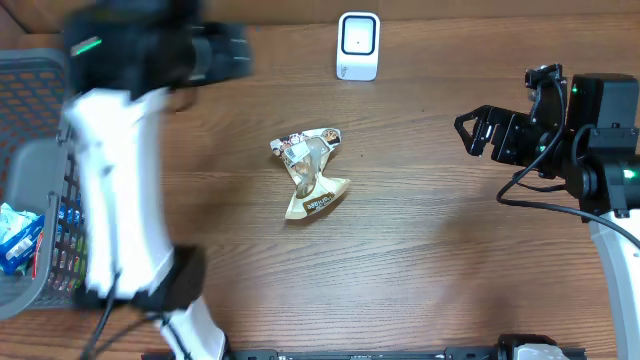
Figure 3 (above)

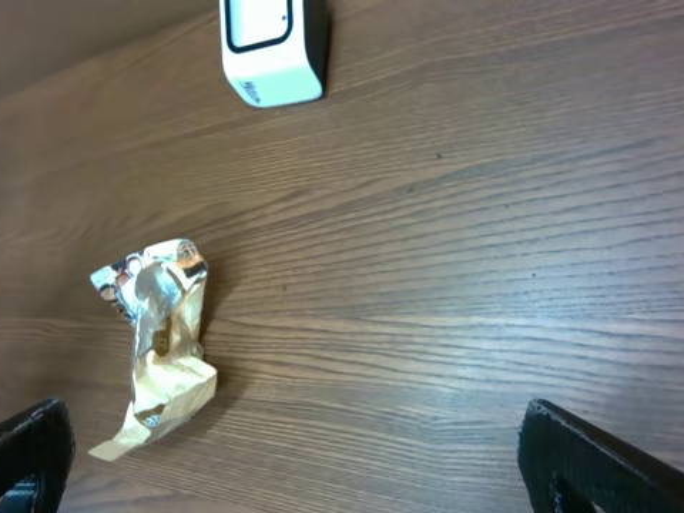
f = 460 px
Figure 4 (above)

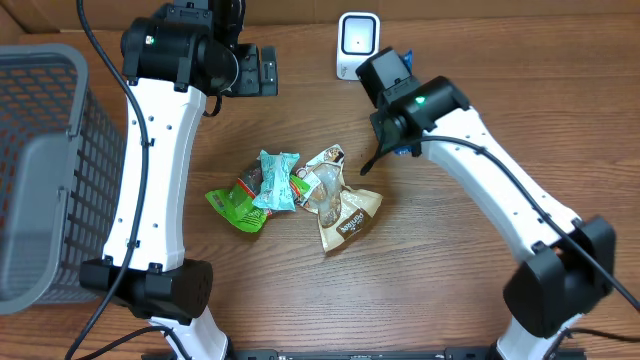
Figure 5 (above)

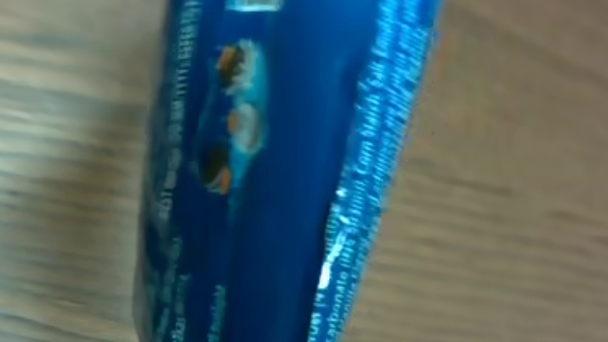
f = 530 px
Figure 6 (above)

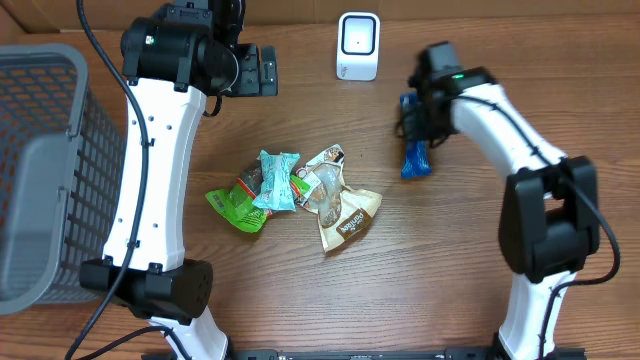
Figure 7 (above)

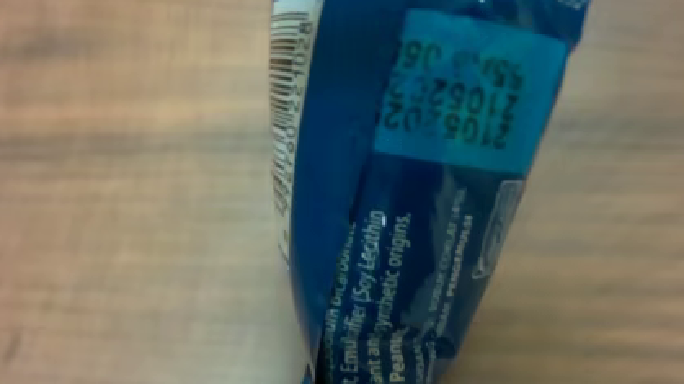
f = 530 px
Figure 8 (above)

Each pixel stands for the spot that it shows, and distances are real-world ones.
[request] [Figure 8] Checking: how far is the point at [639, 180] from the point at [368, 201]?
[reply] Close to 11 cm.
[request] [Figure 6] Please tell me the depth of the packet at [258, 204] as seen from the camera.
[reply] Roughly 6 cm from the viewpoint.
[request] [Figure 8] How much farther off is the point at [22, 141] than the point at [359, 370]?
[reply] I'd say 9 cm.
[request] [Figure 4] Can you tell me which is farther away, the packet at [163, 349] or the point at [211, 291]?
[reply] The point at [211, 291], I'd say.
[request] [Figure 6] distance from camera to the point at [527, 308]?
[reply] That's 34 cm.
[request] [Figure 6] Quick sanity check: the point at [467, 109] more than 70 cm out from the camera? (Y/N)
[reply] N.
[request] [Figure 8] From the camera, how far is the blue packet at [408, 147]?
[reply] 6 cm.
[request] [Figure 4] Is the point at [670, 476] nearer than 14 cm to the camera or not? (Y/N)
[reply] Y.
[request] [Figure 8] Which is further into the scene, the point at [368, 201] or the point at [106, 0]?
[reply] Farther: the point at [106, 0]
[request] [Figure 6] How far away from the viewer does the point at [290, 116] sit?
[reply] I'd estimate 6 cm.
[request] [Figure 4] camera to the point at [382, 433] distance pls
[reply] It's 36 cm away.
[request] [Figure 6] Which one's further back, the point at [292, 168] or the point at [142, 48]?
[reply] The point at [142, 48] is the farther one.
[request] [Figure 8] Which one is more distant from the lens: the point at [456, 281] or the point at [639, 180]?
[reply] The point at [639, 180].
